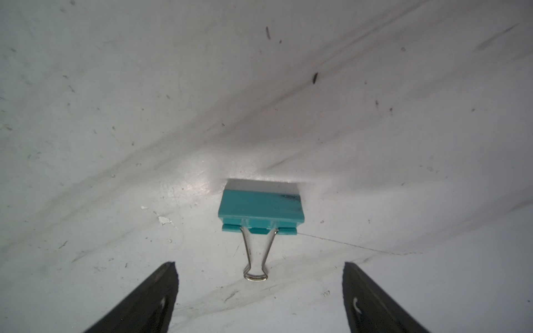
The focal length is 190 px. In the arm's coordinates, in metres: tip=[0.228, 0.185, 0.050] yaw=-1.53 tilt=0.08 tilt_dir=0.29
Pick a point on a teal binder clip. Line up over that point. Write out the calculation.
Teal binder clip: pixel (261, 213)
Spot straight below the gripper: (262, 227)
Gap right in the image ≈ 0.000 m
Gap up in the image ≈ 0.017 m
Image right, in the arm's axes = (cos(yaw), sin(yaw)) = (cos(-1.53), sin(-1.53)) = (0.041, -0.999)
Image up, in the arm's axes = (-sin(yaw), cos(yaw)) = (0.999, 0.041)
Move = gap right · image right + gap up · image up = 0.000 · (0.041, -0.999) + 0.017 · (0.999, 0.041) = (0.017, 0.001) m
Goal = tip + move = (0.228, 0.185) + (0.017, 0.001) = (0.245, 0.186) m
Length of the move = √(0.017² + 0.001²) = 0.017 m
Lined up already (within 0.02 m)? 0.017 < 0.02, so yes
